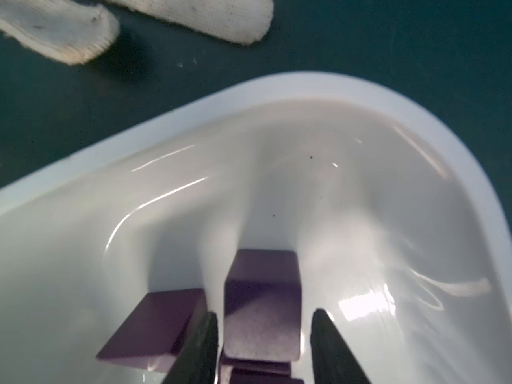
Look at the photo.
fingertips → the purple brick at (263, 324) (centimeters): 0.3
